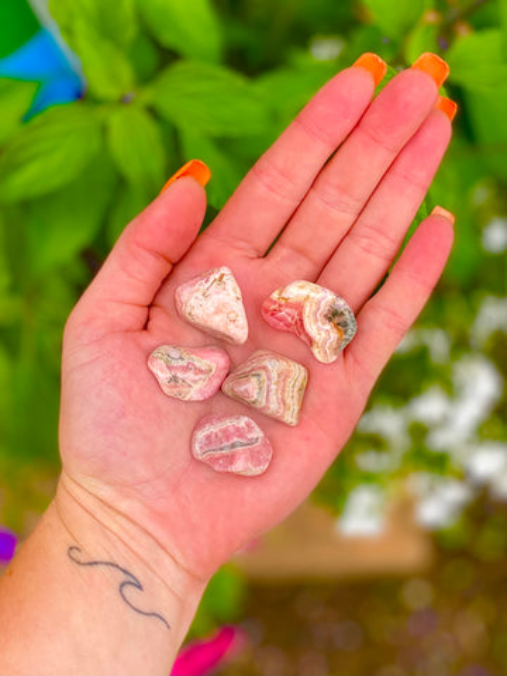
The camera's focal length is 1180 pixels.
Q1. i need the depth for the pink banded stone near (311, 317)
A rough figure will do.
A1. around 38 cm

